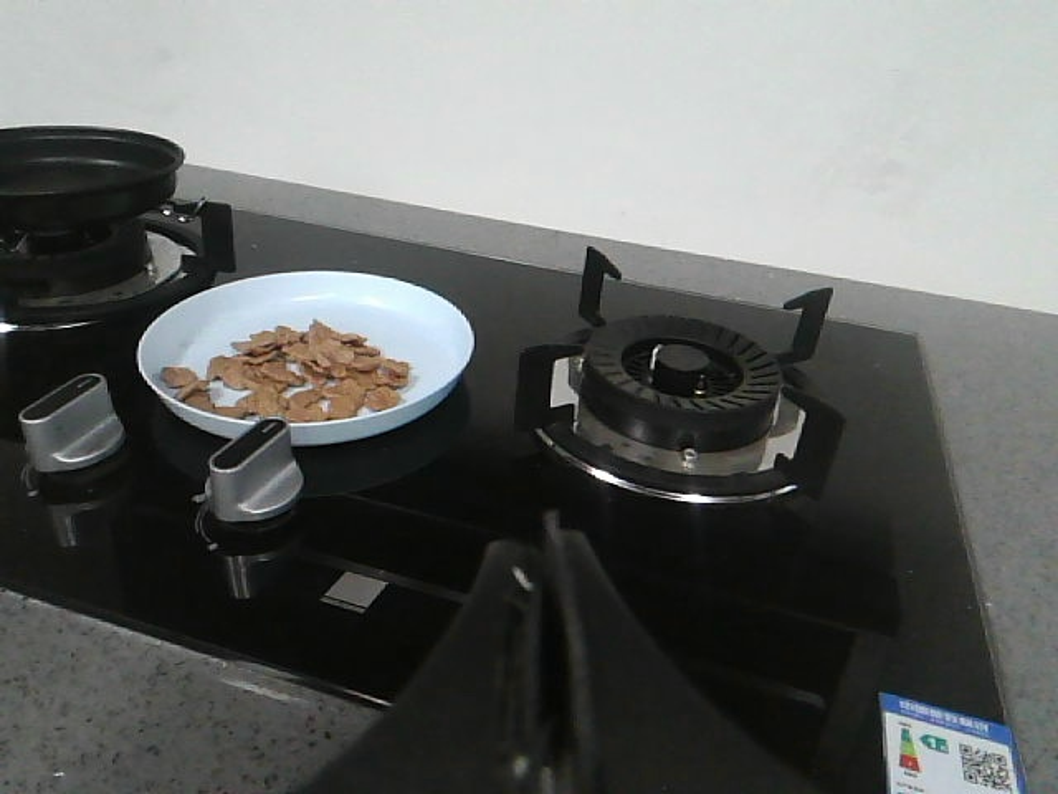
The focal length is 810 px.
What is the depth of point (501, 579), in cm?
9.8
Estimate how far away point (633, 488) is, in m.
0.400
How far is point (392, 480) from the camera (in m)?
0.394
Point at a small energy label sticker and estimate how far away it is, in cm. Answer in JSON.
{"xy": [946, 743], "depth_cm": 28.9}
